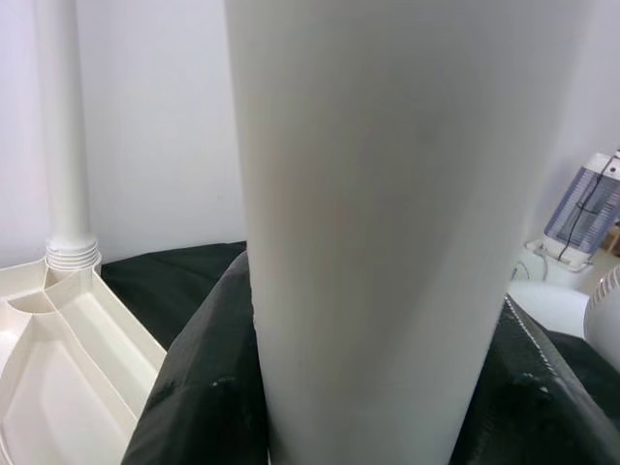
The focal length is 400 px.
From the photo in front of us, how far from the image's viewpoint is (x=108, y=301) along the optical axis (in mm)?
450

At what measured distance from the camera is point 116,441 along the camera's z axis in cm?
33.0

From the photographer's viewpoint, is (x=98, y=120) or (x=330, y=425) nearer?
(x=330, y=425)

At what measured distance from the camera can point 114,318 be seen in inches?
17.39

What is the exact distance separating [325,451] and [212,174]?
552mm

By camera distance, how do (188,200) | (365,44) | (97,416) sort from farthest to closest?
1. (188,200)
2. (97,416)
3. (365,44)

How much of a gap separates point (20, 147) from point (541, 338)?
48.8cm

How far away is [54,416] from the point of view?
34.7 cm

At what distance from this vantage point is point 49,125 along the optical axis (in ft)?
1.332

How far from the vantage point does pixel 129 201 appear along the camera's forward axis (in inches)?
20.26

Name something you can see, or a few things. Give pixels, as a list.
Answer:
- heater (580,199)

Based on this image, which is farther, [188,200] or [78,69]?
[188,200]

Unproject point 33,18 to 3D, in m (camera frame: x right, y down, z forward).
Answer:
(-0.268, -0.207, 0.373)

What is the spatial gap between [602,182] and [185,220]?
115.7cm

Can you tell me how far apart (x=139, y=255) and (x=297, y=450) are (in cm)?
57.3

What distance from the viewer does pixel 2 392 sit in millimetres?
345

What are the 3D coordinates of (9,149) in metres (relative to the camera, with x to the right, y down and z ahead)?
(-0.309, -0.086, 0.395)

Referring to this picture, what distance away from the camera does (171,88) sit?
485 mm
